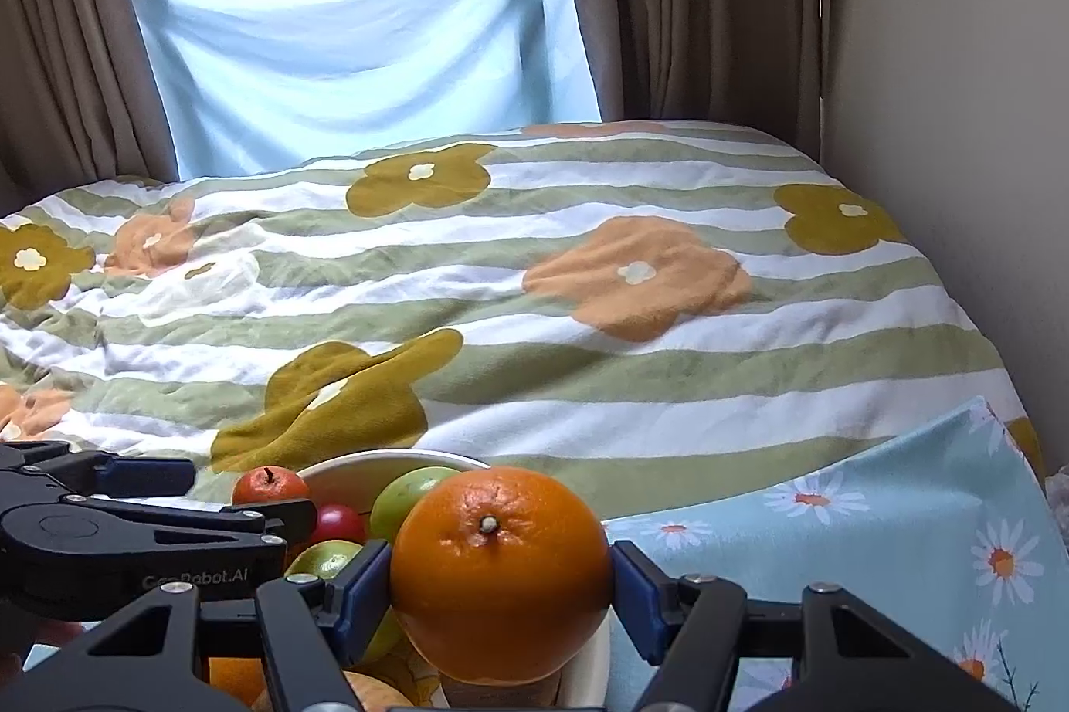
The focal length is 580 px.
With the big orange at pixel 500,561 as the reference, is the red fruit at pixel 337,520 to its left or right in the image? Left.
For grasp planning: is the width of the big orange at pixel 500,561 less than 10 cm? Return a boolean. True
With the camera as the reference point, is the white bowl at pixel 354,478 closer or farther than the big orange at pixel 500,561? Farther.
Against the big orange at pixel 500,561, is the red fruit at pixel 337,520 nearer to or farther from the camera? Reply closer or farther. Farther.
